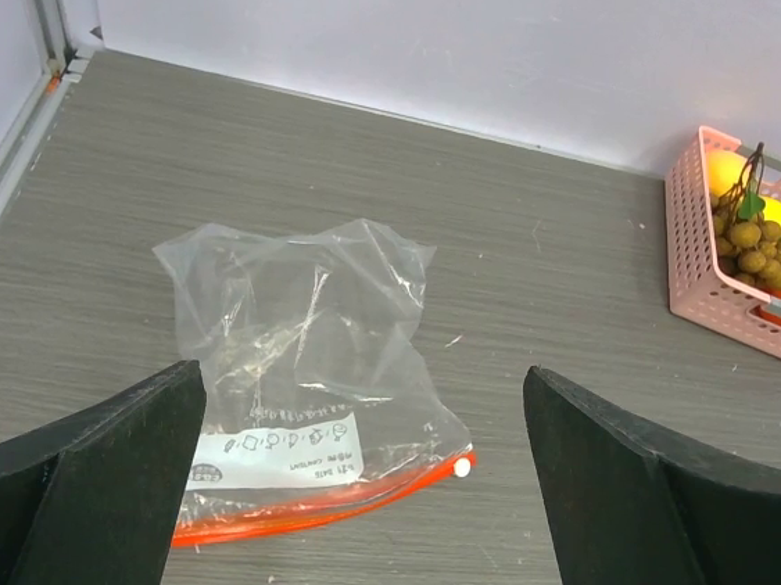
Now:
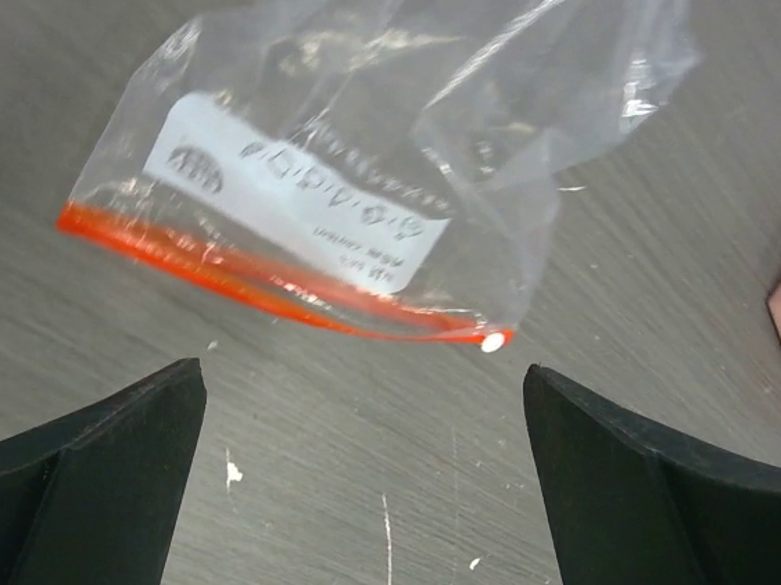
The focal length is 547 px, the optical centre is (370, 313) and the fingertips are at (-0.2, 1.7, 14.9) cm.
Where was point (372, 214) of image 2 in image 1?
[315, 436]
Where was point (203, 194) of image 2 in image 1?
[212, 485]
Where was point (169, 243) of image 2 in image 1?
[212, 522]
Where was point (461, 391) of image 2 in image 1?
[467, 514]
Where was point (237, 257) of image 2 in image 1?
[256, 509]
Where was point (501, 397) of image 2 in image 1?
[502, 501]
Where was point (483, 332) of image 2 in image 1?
[446, 464]
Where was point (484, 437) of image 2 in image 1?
[510, 537]
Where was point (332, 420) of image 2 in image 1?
out of view
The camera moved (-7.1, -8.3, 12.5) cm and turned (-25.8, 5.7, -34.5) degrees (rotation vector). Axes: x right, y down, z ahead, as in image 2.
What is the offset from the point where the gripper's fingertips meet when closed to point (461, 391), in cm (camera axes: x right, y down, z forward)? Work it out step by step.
Same point in image 1: (467, 514)
Lens distortion: small
With the camera's turn undone = (467, 514) rotated by (25.8, -5.7, 34.5) degrees = (358, 275)
Parallax in y = 275 - 391 = -116 px
Pixels from centre = 275 - 313 = -38 px
Depth = (focal length * move down - pixels from centre * move ahead) / parallax = (547 * (-8.3) - (-38) * 12.5) / (-116) = (-4540.1 - (-475)) / (-116) = -4065.1 / (-116) = 35.0 cm
Right of the camera = (x - centre x) * depth / focal length = (461 - 370) * 35.0 / 547 = 5.8 cm
Down from the camera = (y - centre y) * depth / focal length = (391 - 313) * 35.0 / 547 = 5.0 cm
Offset = (right, down, depth) - fingertips = (5.8, 5.0, 35.0) - (-0.2, 1.7, 14.9) = (6.0, 3.3, 20.1) cm
Between the fingers? no
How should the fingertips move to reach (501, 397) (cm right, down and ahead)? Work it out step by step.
Same point in image 1: (502, 501)
Lens distortion: small
With the camera's turn undone = (502, 501) rotated by (25.8, -5.7, 34.5) degrees = (391, 283)
Parallax in y = 283 - 397 = -114 px
Pixels from centre = 283 - 313 = -30 px
Depth = (focal length * move down - pixels from centre * move ahead) / parallax = (547 * (-8.3) - (-30) * 12.5) / (-114) = (-4540.1 - (-375)) / (-114) = -4165.1 / (-114) = 36.5 cm
Right of the camera = (x - centre x) * depth / focal length = (501 - 370) * 36.5 / 547 = 8.7 cm
Down from the camera = (y - centre y) * depth / focal length = (397 - 313) * 36.5 / 547 = 5.6 cm
Offset = (right, down, depth) - fingertips = (8.7, 5.6, 36.5) - (-0.2, 1.7, 14.9) = (8.9, 3.9, 21.6) cm
Between the fingers? no
